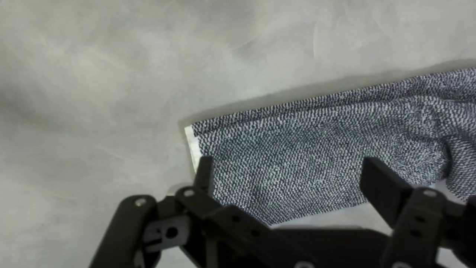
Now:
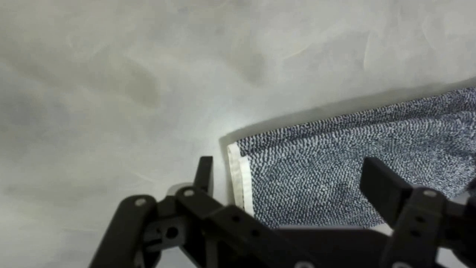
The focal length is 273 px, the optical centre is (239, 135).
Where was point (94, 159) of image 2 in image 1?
[71, 138]
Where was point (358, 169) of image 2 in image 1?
[312, 153]
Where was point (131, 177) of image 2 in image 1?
[103, 154]
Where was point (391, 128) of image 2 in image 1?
[335, 112]
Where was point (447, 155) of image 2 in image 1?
[408, 141]
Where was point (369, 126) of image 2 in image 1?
[315, 110]
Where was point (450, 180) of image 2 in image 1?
[415, 166]
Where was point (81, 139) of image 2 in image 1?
[59, 120]
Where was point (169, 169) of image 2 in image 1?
[135, 148]
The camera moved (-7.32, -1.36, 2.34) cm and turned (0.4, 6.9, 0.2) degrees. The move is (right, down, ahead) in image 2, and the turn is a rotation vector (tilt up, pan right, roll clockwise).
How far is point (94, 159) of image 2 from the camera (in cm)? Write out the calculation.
Match in image 1: (71, 138)
Lens distortion: small
Corrected for the turn = (71, 138) rotated by (-0.4, -6.9, -0.2) degrees = (22, 141)
Parallax in x = 22 - 94 = -72 px
Pixels from centre = 22 - 239 = -217 px
Depth = (focal length × move right - pixels from centre × move ahead) / parallax = (273 × (-7.32) - (-217) × 2.34) / (-72) = (-1998.36 - (-507.78)) / (-72) = -1490.58 / (-72) = 20.7 cm
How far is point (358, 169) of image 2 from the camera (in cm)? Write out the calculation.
Match in image 1: (312, 153)
Lens distortion: small
Corrected for the turn = (312, 153) rotated by (-0.4, -6.9, -0.2) degrees = (278, 154)
Parallax in x = 278 - 358 = -80 px
Pixels from centre = 278 - 239 = 39 px
Depth = (focal length × move right - pixels from centre × move ahead) / parallax = (273 × (-7.32) - 39 × 2.34) / (-80) = (-1998.36 - 91.26) / (-80) = -2089.62 / (-80) = 26.1 cm
